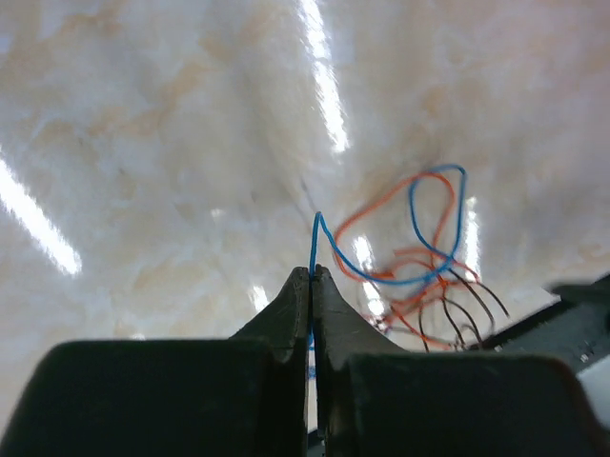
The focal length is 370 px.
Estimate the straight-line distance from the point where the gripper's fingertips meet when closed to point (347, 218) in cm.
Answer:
5.4

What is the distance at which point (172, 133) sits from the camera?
144 mm

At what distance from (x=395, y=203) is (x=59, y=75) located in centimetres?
15.5

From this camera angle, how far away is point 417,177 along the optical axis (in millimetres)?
197

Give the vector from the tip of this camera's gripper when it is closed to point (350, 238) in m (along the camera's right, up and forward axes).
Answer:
(0.021, 0.014, 0.051)

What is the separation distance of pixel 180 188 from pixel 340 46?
8.8 centimetres

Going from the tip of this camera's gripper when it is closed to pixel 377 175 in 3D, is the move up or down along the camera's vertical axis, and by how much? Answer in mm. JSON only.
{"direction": "up", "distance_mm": 46}

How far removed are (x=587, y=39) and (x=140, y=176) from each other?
0.759 ft

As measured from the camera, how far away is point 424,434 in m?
0.029

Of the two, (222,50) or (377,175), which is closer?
(222,50)

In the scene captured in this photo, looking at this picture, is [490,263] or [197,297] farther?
[490,263]

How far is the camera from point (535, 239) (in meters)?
0.261

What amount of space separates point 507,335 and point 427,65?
0.247 m

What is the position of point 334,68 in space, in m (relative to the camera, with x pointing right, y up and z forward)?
(0.010, 0.067, 0.154)

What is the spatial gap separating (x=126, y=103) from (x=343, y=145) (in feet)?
0.299

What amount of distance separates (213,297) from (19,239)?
0.274ft

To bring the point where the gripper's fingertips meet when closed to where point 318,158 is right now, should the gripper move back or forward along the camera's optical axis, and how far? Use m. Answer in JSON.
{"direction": "forward", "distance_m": 0.022}

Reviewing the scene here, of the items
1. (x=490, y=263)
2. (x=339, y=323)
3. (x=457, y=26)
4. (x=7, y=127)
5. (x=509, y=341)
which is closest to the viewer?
(x=339, y=323)

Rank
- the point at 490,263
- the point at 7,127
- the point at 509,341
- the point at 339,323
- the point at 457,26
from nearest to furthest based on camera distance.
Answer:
the point at 339,323 → the point at 7,127 → the point at 457,26 → the point at 490,263 → the point at 509,341

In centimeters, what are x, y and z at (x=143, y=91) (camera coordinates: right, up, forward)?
(-6.0, 5.0, 13.4)

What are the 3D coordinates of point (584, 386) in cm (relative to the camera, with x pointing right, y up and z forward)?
(31.9, -18.2, 42.7)

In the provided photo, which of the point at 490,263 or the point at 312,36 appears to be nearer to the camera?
the point at 312,36

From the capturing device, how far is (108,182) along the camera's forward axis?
0.472 ft

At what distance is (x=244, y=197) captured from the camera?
167mm

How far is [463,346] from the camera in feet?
0.962

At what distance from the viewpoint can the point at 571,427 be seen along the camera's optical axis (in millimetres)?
29

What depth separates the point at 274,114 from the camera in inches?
6.08
